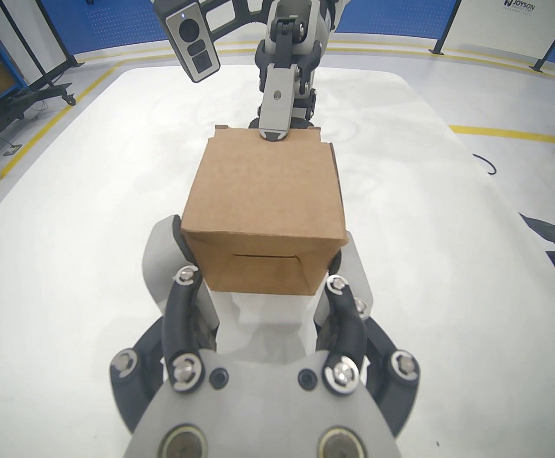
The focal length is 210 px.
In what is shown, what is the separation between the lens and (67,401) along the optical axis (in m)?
0.118

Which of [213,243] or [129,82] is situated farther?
[129,82]

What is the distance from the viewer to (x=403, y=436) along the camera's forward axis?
0.362 feet

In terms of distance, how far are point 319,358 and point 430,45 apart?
12.147 feet

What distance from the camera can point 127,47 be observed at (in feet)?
7.560

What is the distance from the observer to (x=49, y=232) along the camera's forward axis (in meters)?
0.192

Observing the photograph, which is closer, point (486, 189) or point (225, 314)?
point (225, 314)

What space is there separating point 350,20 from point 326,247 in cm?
322.2

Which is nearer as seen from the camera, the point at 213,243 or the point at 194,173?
the point at 213,243

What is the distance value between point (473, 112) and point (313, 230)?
2.329m

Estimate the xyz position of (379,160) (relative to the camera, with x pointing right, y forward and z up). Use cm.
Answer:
(14.3, 25.6, 9.1)

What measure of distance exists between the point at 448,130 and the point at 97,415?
1.665ft

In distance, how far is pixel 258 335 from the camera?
14.4 cm

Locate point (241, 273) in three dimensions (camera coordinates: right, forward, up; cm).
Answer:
(-1.5, 12.8, -2.5)

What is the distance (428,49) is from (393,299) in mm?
3606

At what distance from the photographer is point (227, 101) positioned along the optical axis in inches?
13.18

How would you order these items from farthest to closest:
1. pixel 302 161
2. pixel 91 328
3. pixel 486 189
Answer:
1. pixel 486 189
2. pixel 91 328
3. pixel 302 161

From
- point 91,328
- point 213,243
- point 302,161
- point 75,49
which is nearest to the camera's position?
point 213,243

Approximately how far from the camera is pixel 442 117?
1444 millimetres

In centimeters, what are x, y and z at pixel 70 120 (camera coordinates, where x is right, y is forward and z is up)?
(-157.9, 155.9, 90.7)

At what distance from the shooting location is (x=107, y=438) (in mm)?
108

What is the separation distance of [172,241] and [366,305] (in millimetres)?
86

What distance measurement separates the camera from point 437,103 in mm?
1563
